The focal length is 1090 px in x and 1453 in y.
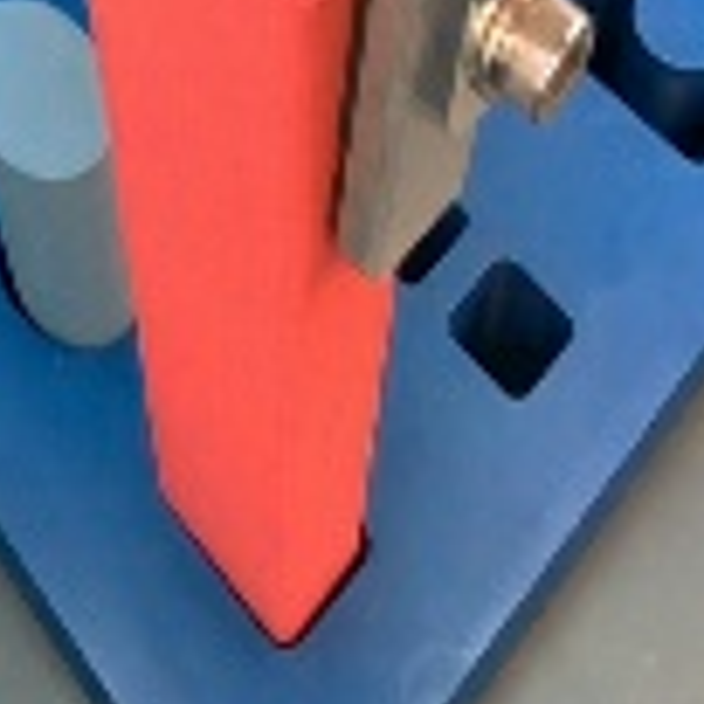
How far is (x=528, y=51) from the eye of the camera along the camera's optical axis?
11.3cm

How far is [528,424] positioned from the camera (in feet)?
0.840

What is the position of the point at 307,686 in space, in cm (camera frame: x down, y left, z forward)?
(5.2, 1.0, 22.9)

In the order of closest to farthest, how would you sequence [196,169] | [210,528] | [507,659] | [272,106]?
1. [272,106]
2. [196,169]
3. [210,528]
4. [507,659]

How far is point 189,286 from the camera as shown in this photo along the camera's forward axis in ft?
0.549

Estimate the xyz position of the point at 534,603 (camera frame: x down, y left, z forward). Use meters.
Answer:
(0.044, -0.042, 0.263)

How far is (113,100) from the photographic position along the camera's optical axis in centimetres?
15.4

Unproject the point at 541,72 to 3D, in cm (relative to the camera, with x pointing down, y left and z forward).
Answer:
(-2.1, -1.9, 11.2)

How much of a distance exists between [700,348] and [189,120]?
0.165 m

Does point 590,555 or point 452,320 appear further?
point 590,555

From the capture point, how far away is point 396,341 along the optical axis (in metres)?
0.262

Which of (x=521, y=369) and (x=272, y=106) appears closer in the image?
(x=272, y=106)

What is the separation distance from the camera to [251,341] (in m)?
0.161

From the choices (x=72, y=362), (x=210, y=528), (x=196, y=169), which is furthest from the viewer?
(x=72, y=362)

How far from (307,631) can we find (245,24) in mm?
137

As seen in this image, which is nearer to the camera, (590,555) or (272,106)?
(272,106)

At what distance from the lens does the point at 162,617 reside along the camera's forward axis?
0.233m

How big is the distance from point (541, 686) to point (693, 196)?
0.327 ft

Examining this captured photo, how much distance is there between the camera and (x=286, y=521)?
0.191 metres

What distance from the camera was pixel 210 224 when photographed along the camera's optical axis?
15.0 cm

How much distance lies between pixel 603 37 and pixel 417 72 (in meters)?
0.230

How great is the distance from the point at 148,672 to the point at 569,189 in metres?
0.138

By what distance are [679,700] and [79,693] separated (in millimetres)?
151
